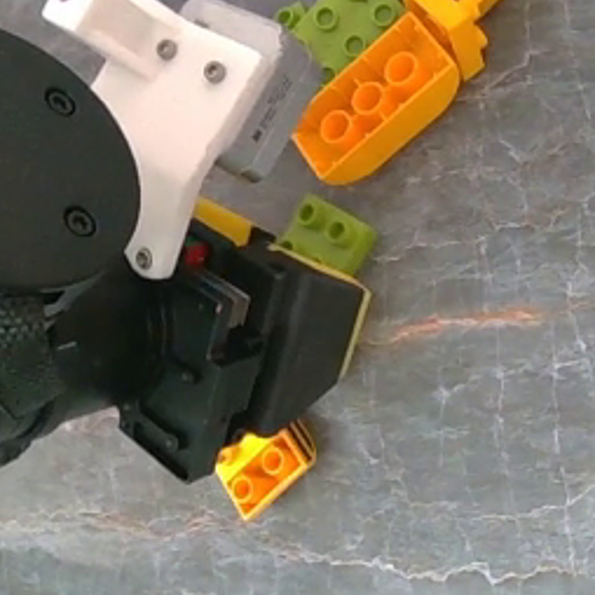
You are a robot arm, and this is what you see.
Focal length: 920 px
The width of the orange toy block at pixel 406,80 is 36mm.
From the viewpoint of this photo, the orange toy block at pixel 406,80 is 332mm away.
